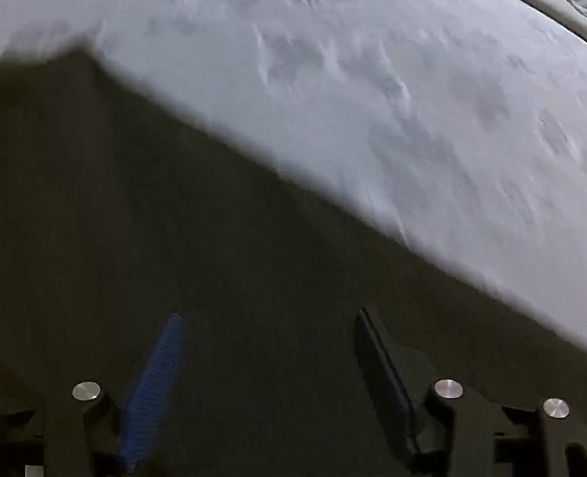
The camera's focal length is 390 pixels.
How far off is the point at <46, 99> from whoever took this picture? Round it. Answer: Approximately 0.22 meters
Please determine whether the point at <255, 241> is closer to the camera than the point at <466, 231>. Answer: Yes
Depth check: which is nearer the camera, the point at <348, 389> or the point at <62, 66>? Answer: The point at <348, 389>
Estimate the camera's range to the point at <334, 451>. Round it. Answer: Approximately 0.15 meters
Depth of the point at <409, 14> from the viewer? Round it. Answer: Approximately 0.43 meters
How far does the point at <334, 451> sit from the point at <348, 389>? Round it. Answer: Approximately 0.03 meters
